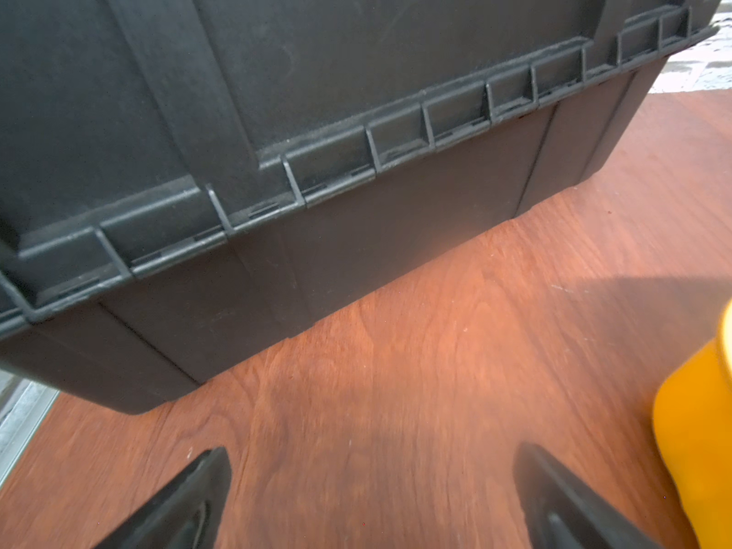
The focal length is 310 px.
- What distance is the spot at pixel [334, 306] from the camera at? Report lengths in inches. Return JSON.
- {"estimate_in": 7.7}
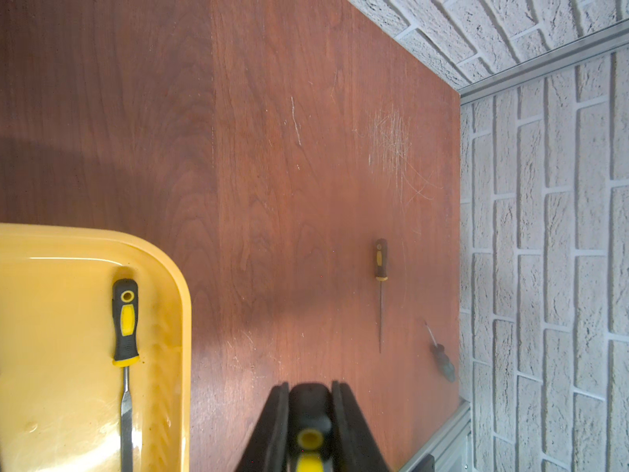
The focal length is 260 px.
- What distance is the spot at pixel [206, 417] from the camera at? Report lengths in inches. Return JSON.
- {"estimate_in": 9.9}
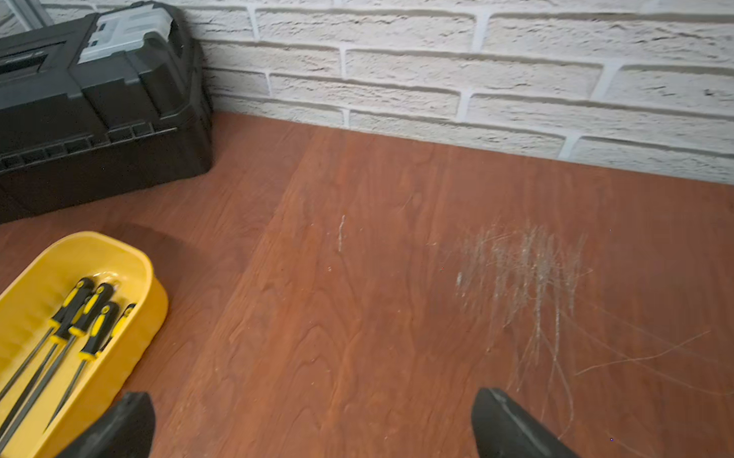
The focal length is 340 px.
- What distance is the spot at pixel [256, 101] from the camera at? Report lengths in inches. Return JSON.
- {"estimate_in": 22.2}
